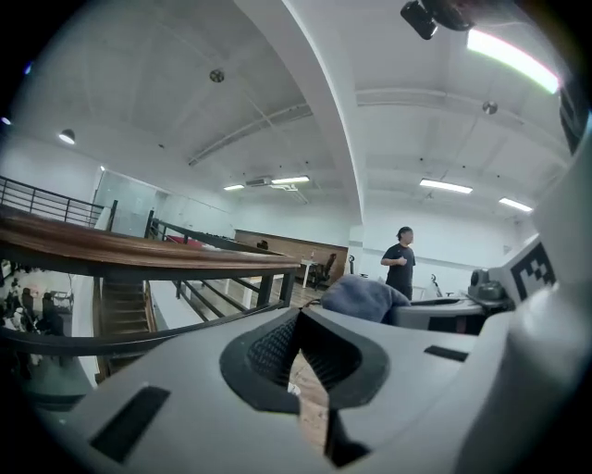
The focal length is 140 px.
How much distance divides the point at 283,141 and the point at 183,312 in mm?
3813

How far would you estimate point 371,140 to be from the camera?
95.13 inches

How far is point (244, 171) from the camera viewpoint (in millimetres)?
4776

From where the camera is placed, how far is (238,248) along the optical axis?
3.093 feet

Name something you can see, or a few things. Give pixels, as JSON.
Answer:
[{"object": "cloth", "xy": [365, 296]}, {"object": "handrail", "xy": [138, 253]}]

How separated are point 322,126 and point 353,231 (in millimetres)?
3455

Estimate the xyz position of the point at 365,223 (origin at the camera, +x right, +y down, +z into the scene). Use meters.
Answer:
(2.064, -0.451, 4.102)

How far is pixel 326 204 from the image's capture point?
16.015 feet

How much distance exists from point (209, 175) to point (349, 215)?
242.20 inches

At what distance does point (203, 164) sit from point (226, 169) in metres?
1.029

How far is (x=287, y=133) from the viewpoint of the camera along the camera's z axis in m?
2.758

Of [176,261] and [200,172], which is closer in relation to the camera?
[176,261]

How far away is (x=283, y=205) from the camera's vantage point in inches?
223.73

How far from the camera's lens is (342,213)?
4566 millimetres

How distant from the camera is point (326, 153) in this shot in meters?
3.111

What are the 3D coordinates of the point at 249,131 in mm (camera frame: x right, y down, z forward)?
(-1194, -2525, 2742)

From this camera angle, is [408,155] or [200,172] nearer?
[408,155]

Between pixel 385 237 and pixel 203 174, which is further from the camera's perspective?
pixel 203 174
